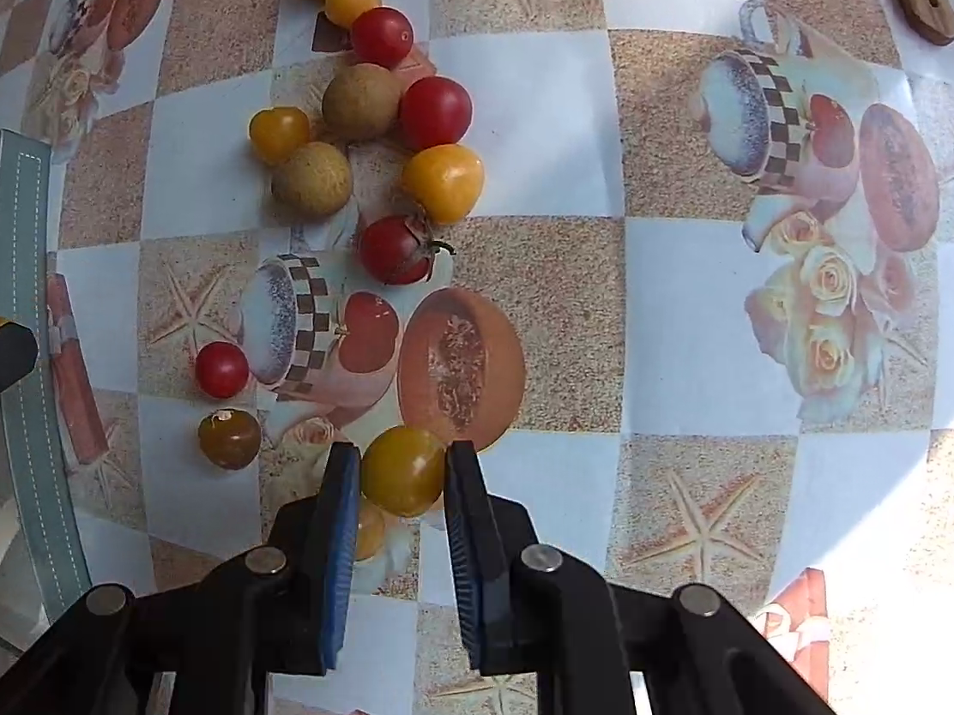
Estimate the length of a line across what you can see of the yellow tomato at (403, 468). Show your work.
Real size: about 2.1 cm
Edge pixels: (401, 517), (406, 426)
Size in pixels = sqrt((406 - 401)^2 + (517 - 426)^2) = 91 px
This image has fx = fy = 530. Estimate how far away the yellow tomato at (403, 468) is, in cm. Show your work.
Depth = focal length * real size / size in pixels = 530 * 2.1 / 91 = 12.2 cm
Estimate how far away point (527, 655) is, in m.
0.07
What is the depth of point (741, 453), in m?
0.13
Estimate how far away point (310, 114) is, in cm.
17.8
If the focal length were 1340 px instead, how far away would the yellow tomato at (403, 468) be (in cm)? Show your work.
Depth = focal length * real size / size in pixels = 1340 * 2.1 / 91 = 30.9 cm
